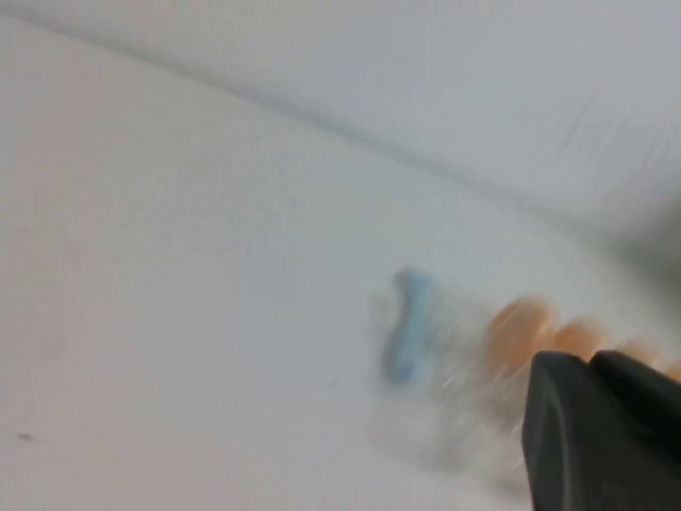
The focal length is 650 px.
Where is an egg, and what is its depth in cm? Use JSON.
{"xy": [521, 330], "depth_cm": 46.8}
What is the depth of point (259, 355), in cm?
37.8
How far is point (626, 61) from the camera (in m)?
0.772
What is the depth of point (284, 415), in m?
0.344
